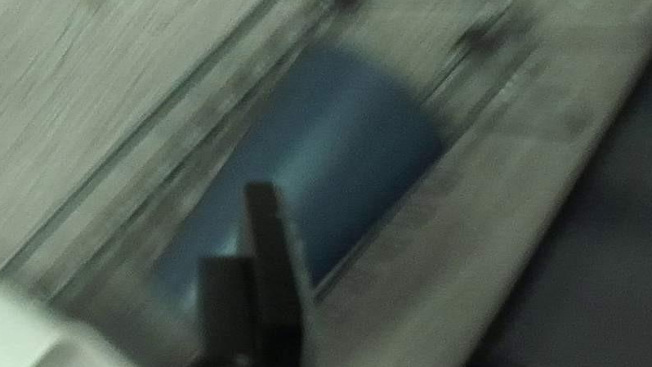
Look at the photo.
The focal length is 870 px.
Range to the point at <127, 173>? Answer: About 44.6 centimeters from the camera.
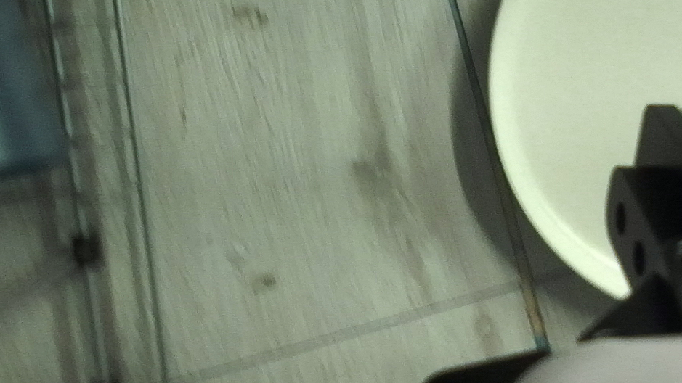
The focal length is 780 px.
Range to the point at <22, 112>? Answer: About 34.6 centimeters from the camera.
